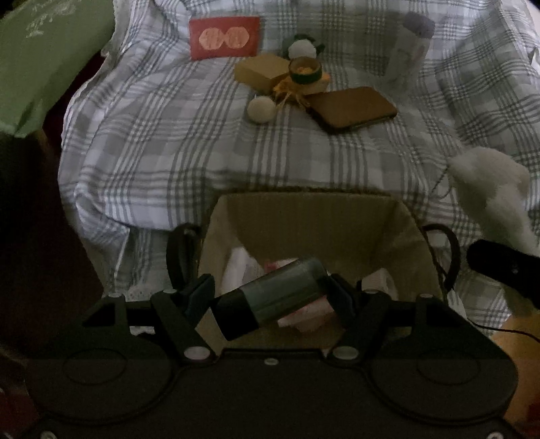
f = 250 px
Determine whether the plaid cloth at [162, 135] or the black cap at [236, 314] is closer to the camera.
Answer: the black cap
Guess how far the red card at [224, 38] is from the lens. A rough figure will do.
Answer: roughly 398 mm
Estimate the camera's range to point [319, 75]. A rough figure will do.
Answer: roughly 309 mm
From the camera's point of view, is the pale bottle at [408, 44] or point [157, 301] farther away?
Answer: the pale bottle at [408, 44]
depth of the tan box at [260, 73]
A rough figure will do.
Answer: roughly 351 mm
From the camera's point of view, is point [468, 104] more than 200 mm away? True or false?
Answer: true
how far away is the small green-rimmed jar at [304, 69] from the camera in this shot
A rough figure will do.
Answer: roughly 312 mm
What's the depth of the brown wallet at [354, 107] in this frame? A rough figure will do.
Answer: roughly 338 mm
